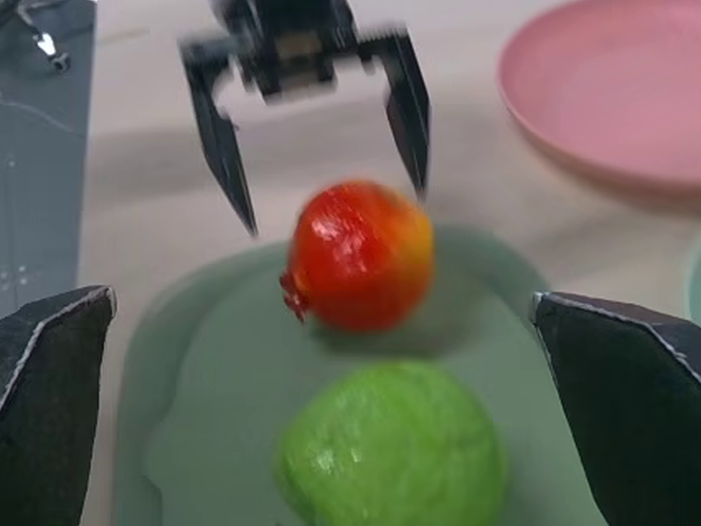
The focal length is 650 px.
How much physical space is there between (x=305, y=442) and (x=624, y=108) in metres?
0.297

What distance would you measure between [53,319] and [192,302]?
0.826ft

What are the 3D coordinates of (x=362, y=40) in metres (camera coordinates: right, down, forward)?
(0.005, -0.097, 0.281)

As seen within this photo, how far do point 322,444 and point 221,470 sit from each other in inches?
2.74

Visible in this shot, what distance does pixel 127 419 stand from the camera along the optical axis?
283 millimetres

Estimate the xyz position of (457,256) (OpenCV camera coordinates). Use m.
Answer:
(0.053, -0.003, 0.334)

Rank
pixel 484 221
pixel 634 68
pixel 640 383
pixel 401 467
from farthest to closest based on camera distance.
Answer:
pixel 634 68 → pixel 484 221 → pixel 401 467 → pixel 640 383

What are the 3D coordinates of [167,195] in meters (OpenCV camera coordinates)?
(-0.111, -0.041, 0.387)

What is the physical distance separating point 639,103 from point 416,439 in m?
0.288

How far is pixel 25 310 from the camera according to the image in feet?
0.251

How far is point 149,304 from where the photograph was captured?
330 millimetres

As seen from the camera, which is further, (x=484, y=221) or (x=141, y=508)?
(x=484, y=221)

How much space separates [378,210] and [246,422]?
0.350ft

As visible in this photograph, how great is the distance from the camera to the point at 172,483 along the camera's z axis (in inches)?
10.33

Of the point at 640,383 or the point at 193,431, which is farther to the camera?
the point at 193,431

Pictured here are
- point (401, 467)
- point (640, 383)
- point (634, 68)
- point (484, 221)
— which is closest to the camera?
point (640, 383)

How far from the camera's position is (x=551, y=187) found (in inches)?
14.38

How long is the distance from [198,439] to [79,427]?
20.5 centimetres

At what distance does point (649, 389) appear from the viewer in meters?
0.080

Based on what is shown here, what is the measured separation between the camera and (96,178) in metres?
0.406

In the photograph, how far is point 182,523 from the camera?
25.2cm

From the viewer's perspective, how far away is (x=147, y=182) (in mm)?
398

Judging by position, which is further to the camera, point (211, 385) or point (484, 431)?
point (211, 385)
